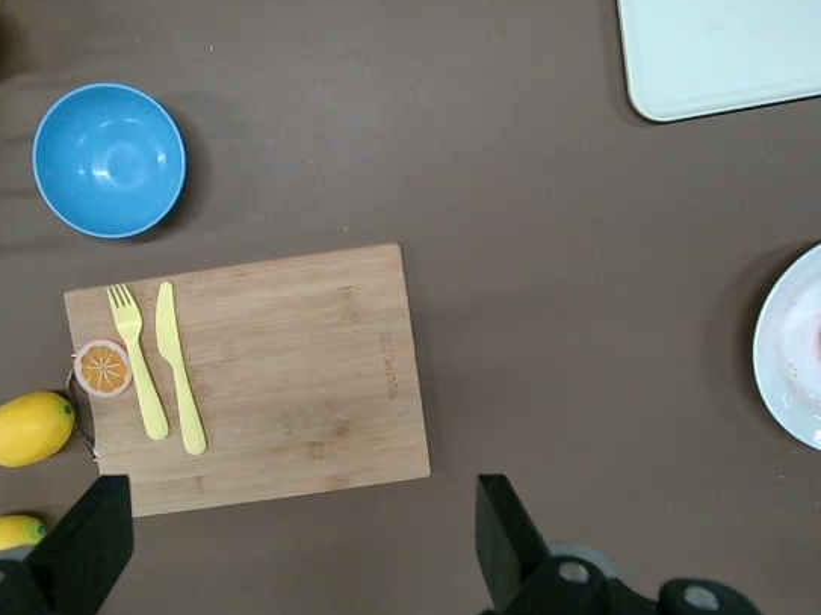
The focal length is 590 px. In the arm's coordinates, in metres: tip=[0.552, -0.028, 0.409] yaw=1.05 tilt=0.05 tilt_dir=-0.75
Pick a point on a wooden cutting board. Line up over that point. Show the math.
Wooden cutting board: at (298, 343)
Going straight down, the gripper lands at: (336, 273)
Offset right in the picture ≈ -0.037 m
Offset up in the picture ≈ -0.068 m
Picture right, in the arm's axes = (cos(yaw), sin(yaw)) = (cos(1.05), sin(1.05)) = (0.498, 0.867)
Picture up, in the arm's axes = (-sin(yaw), cos(yaw)) = (-0.867, 0.498)
Move = offset right * picture right + offset up * picture up = -0.037 * (0.498, 0.867) + (-0.068) * (-0.867, 0.498) = (0.041, -0.066) m
New position = tip + move = (0.552, -0.028) + (0.041, -0.066) = (0.593, -0.094) m
Length of the move = sqrt(0.041^2 + (-0.066)^2) = 0.078 m
Already lined up (within 0.02 m)? 0.078 >= 0.02, so no
